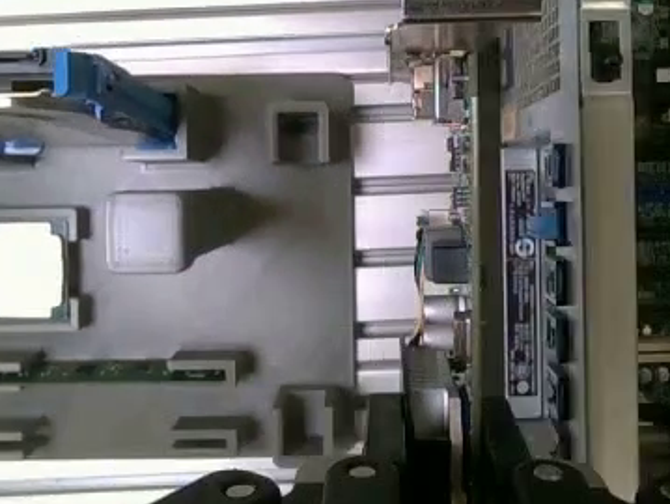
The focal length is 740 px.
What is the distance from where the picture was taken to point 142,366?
1.312 feet

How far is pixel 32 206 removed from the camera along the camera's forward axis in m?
0.405

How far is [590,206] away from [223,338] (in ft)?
0.774

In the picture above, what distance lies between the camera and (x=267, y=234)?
0.401m

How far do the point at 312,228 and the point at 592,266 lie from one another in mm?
196

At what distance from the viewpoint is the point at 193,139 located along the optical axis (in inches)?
14.67

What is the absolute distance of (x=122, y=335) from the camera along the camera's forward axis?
0.408 meters

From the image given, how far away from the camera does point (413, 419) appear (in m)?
0.137

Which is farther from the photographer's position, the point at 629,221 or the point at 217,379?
the point at 217,379

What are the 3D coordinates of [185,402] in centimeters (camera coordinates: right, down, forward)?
(-7.9, 8.0, 40.5)

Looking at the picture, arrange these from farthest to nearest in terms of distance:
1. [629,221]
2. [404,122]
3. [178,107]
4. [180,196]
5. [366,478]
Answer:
1. [404,122]
2. [178,107]
3. [180,196]
4. [629,221]
5. [366,478]

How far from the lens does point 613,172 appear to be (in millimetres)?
225

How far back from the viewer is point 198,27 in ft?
1.314

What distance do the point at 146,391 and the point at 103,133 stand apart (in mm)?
132

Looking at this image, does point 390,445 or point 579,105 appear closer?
point 390,445

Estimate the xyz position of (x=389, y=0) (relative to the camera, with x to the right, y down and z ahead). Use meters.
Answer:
(0.030, -0.137, 0.392)

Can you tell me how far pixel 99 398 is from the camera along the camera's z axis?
1.333ft

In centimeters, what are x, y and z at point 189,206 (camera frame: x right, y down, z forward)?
(-5.2, -1.7, 26.8)

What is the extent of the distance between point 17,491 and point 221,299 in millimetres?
158

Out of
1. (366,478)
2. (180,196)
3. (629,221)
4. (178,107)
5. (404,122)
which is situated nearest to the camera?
(366,478)

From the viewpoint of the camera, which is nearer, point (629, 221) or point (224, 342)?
point (629, 221)

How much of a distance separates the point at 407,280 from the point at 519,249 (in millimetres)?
64

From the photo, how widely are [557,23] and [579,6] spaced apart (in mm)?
29
